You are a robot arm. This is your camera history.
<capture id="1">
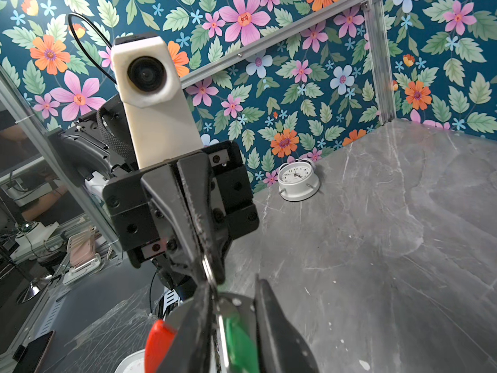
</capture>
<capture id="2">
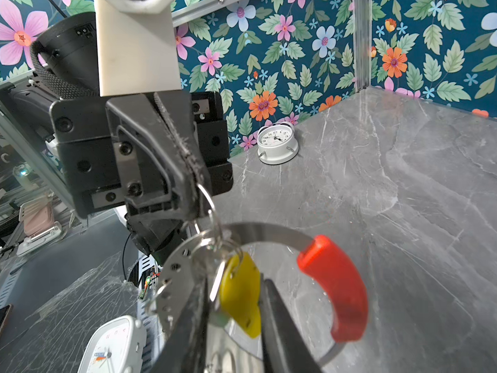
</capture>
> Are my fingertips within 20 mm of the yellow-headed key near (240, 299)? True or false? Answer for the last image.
True.
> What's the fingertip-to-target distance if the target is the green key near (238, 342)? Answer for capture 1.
Around 23 mm.
